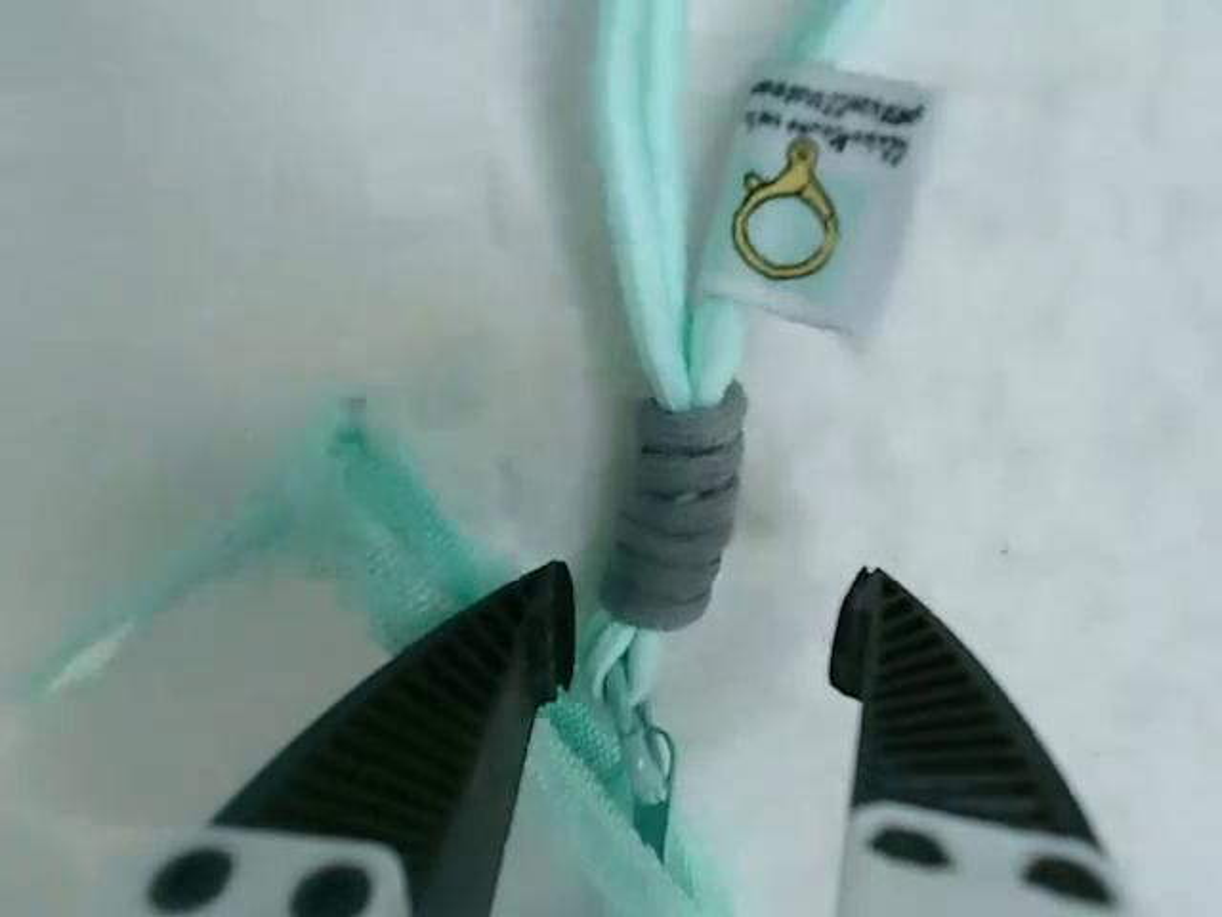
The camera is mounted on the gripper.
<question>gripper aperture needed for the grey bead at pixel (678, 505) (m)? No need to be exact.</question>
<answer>0.02 m</answer>
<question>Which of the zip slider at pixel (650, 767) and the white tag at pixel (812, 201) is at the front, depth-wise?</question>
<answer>the white tag</answer>
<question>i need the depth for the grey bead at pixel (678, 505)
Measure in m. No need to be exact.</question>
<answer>0.14 m</answer>
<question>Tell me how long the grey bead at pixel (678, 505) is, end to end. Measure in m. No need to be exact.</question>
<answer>0.04 m</answer>
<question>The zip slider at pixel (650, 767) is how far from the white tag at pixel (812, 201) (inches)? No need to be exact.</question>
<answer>4 in</answer>
